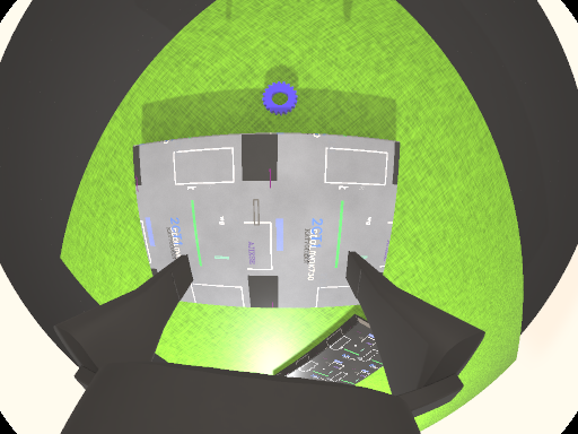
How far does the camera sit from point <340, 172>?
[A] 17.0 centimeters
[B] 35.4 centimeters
A
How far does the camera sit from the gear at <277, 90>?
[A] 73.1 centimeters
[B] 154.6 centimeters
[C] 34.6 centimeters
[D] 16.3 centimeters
D
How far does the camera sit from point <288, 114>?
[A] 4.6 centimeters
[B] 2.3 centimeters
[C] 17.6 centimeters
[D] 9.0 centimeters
C
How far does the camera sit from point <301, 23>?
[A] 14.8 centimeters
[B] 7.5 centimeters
A
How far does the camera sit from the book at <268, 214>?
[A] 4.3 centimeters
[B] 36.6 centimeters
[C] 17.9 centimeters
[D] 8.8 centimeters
C
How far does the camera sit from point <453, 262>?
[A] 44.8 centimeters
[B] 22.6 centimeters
B
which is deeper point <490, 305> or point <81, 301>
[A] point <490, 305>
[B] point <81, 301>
B
